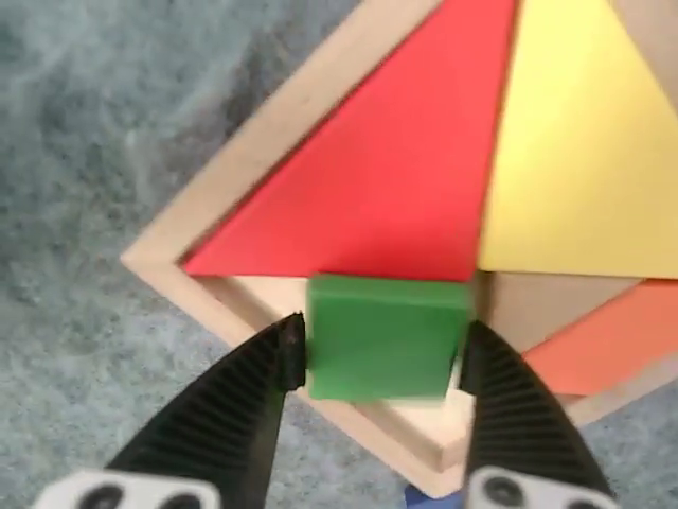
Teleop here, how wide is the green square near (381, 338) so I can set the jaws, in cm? Looks like 3.9 cm.
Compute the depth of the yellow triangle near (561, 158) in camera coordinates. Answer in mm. 103 mm from the camera.
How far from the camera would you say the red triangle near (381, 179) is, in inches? 4.2 in from the camera.
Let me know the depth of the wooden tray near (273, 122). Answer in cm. Approximately 10.4 cm.
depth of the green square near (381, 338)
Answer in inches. I'd estimate 4.7 in.
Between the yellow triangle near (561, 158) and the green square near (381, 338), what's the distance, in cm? Just about 5.7 cm.
